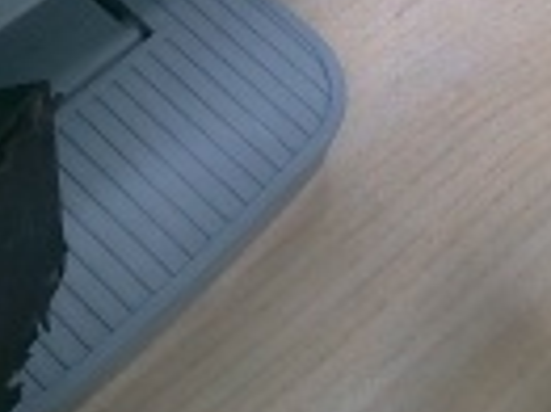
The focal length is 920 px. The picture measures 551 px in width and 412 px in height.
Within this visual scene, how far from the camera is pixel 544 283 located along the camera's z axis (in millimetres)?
123

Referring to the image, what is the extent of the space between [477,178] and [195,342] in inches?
1.79

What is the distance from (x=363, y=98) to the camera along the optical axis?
133 millimetres

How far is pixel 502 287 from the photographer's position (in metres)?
0.122

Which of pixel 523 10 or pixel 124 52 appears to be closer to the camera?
pixel 124 52

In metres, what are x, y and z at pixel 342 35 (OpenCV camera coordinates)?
(0.010, -0.026, 0.138)

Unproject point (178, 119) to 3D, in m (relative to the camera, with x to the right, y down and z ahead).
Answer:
(-0.013, -0.011, 0.118)

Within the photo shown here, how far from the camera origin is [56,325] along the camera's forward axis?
0.109 m

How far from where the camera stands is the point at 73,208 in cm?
11.4

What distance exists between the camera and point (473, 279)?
0.400 ft

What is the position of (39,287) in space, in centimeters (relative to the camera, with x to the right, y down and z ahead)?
(-2.3, 0.8, 8.9)

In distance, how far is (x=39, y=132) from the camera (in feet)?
0.288

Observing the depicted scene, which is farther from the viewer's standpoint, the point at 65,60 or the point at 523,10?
the point at 523,10

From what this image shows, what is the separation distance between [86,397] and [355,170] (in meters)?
0.047

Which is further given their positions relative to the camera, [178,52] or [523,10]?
[523,10]

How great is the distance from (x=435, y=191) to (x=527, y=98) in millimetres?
22

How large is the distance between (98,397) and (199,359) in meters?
0.013

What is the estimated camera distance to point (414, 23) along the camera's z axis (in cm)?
14.0

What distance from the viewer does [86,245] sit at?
113mm
